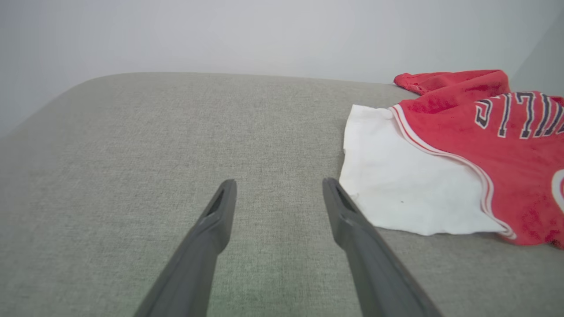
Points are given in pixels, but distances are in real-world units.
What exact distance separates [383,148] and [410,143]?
3.4cm

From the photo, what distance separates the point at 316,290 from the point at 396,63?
56.9 centimetres

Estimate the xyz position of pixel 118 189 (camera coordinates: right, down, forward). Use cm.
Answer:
(-13.7, 3.1, 18.1)

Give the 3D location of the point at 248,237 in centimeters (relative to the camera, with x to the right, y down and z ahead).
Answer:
(-2.3, 6.2, 15.7)

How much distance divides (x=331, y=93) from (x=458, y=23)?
1.385 feet

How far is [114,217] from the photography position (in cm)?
16.3

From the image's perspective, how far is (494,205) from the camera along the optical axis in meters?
0.181

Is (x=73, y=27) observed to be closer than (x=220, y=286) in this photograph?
No

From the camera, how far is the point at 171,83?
332 millimetres

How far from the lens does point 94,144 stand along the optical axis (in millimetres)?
221

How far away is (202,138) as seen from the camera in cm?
23.2

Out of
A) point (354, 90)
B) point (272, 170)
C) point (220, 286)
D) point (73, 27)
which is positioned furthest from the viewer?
point (73, 27)

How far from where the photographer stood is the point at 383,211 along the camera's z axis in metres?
0.175

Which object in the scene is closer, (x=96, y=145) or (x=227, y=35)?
(x=96, y=145)

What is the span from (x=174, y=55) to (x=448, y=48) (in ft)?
2.135

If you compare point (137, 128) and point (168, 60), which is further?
point (168, 60)

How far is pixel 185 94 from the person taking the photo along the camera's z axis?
30.6 centimetres

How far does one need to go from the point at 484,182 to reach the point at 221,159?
0.802 ft

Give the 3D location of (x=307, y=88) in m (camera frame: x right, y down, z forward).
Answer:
(0.042, -0.100, 0.342)

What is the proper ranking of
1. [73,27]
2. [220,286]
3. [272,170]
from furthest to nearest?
[73,27] > [272,170] > [220,286]

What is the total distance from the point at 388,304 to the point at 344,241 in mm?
27

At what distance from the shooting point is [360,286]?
0.218 feet

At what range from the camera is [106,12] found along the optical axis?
1.365 ft
